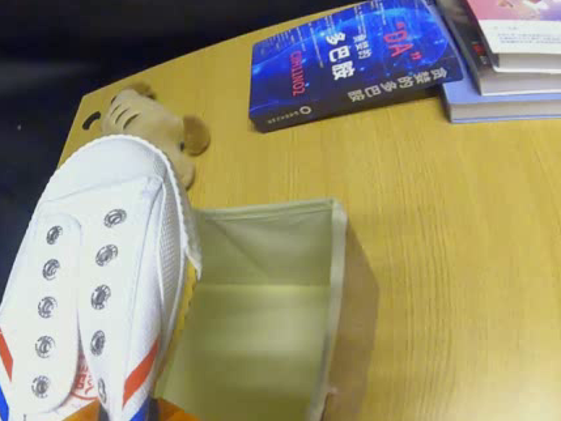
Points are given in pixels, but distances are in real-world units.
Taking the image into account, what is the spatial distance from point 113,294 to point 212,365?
0.969ft

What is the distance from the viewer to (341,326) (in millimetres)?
234

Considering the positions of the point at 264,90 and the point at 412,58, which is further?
the point at 264,90

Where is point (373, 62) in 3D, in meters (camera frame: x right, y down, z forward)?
(0.119, -0.192, 0.468)

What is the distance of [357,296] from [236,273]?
155 mm

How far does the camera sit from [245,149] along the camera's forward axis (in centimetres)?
55.8

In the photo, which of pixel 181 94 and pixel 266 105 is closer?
pixel 266 105

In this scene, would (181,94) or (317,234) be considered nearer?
(317,234)

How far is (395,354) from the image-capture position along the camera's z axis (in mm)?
355

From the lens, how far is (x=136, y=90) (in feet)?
2.234

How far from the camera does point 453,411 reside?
306mm

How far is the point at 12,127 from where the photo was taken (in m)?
0.915

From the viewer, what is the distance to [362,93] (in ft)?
1.569

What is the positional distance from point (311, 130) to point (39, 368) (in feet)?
1.519

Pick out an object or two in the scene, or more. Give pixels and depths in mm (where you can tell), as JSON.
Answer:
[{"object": "wooden table", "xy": [514, 371]}, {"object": "white canvas shoe", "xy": [85, 293], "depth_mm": 141}, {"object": "blue book", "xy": [351, 58], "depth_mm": 490}, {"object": "open storage box", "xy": [318, 319]}, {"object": "small brown plush toy", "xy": [154, 120], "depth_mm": 563}]

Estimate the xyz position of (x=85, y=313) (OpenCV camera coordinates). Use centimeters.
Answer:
(-6.8, 4.2, 13.7)

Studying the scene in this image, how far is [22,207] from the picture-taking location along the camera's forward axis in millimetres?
999

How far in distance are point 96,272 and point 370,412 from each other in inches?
11.64
